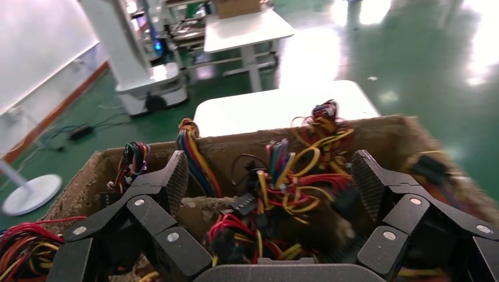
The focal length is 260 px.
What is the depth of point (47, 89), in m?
2.895
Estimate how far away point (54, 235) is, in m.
0.225
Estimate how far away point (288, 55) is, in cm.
308.7
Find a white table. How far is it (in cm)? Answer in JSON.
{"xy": [283, 108], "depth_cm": 85.8}
